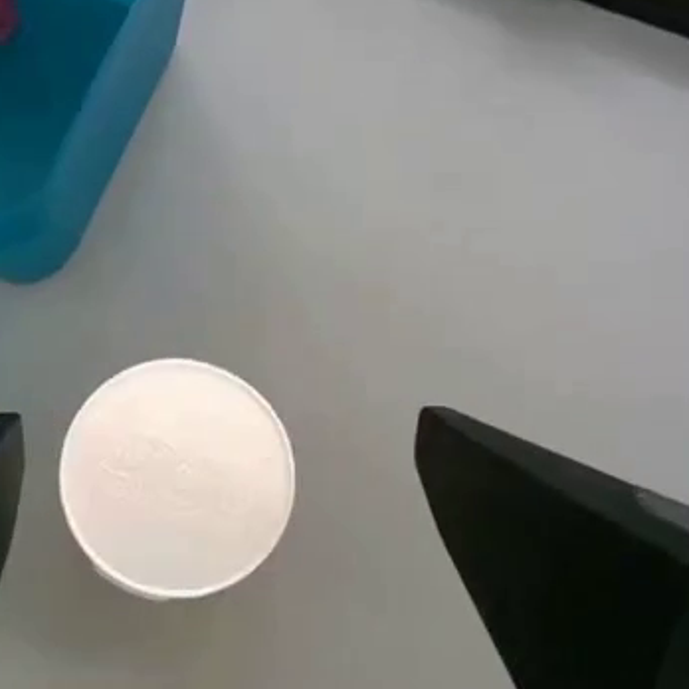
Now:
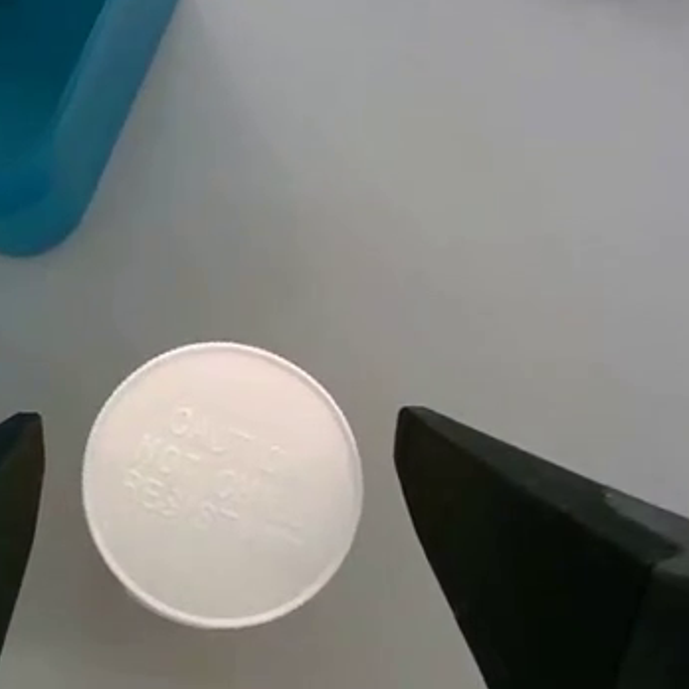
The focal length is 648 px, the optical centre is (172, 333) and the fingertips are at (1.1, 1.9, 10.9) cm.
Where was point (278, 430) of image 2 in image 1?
[226, 434]
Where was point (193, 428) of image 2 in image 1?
[154, 431]
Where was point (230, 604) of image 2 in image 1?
[183, 578]
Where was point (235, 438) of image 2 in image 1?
[190, 440]
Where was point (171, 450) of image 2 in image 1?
[136, 449]
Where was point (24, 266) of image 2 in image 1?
[23, 292]
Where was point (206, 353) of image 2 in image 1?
[166, 368]
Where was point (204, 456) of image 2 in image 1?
[164, 454]
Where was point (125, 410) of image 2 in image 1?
[97, 415]
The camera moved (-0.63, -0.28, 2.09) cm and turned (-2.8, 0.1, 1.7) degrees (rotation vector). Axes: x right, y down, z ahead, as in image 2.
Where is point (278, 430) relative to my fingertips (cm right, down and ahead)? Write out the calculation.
In image 1: (226, 434)
Lens distortion: small
Corrected for the turn = (226, 434) rotated by (2.8, -0.1, -1.7) degrees = (227, 400)
Disparity in x = 227 − 278 = -51 px
Pixels from centre = 227 − 172 = 55 px
Depth = (focal length × move right − pixels from centre × move ahead) ÷ disparity = (648 × (-0.63) − 55 × 2.09) ÷ (-51) = (-408.24 − 114.95) ÷ (-51) = -523.19 ÷ (-51) = 10.3 cm
Right of the camera = (x − centre x) × depth ÷ focal length = (278 − 172) × 10.3 ÷ 648 = 1.7 cm
Down from the camera = (y − centre y) × depth ÷ focal length = (430 − 333) × 10.3 ÷ 648 = 1.5 cm
From the fingertips = (right, down, depth) − fingertips = (1.7, 1.5, 10.3) − (1.1, 1.9, 10.9) = (0.6, -0.4, -0.6) cm
Is that point where the fingertips would close? yes
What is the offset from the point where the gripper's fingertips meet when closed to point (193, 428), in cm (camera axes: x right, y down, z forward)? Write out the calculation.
In image 1: (154, 431)
Lens distortion: small
Corrected for the turn = (154, 431) rotated by (2.8, -0.1, -1.7) degrees = (155, 399)
Disparity in x = 155 − 193 = -38 px
Pixels from centre = 155 − 172 = -17 px
Depth = (focal length × move right − pixels from centre × move ahead) ÷ disparity = (648 × (-0.63) − (-17) × 2.09) ÷ (-38) = (-408.24 − (-35.53)) ÷ (-38) = -372.71 ÷ (-38) = 9.8 cm
Right of the camera = (x − centre x) × depth ÷ focal length = (193 − 172) × 9.8 ÷ 648 = 0.3 cm
Down from the camera = (y − centre y) × depth ÷ focal length = (428 − 333) × 9.8 ÷ 648 = 1.4 cm
From the fingertips = (right, down, depth) − fingertips = (0.3, 1.4, 9.8) − (1.1, 1.9, 10.9) = (-0.8, -0.5, -1.1) cm
Is that point where the fingertips would close? yes
